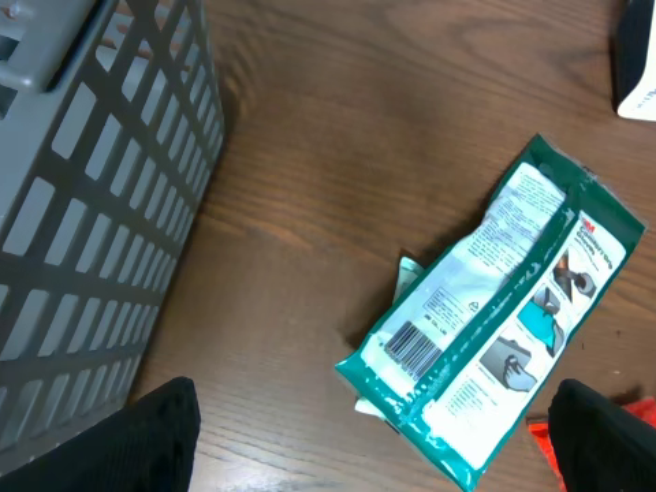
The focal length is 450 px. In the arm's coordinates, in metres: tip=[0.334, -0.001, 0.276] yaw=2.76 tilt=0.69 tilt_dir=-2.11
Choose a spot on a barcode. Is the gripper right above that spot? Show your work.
Barcode: at (407, 340)
Where the gripper would land: (325, 363)
Offset right in the image ≈ 0.061 m
Offset up in the image ≈ 0.018 m
Image right, in the arm's axes = (cos(yaw), sin(yaw)) = (cos(2.76), sin(2.76)) = (-0.928, 0.372)
Image up, in the arm's axes = (-sin(yaw), cos(yaw)) = (-0.372, -0.928)
Move = offset right · image right + offset up · image up = 0.061 · (-0.928, 0.372) + 0.018 · (-0.372, -0.928) = (-0.063, 0.006) m
Target = tip + move = (0.334, -0.001) + (-0.063, 0.006) = (0.271, 0.005) m
Length of the move = √((-0.063)² + 0.006²) = 0.063 m
Lined up (within 0.02 m)? 0.063 ≥ 0.02, so no
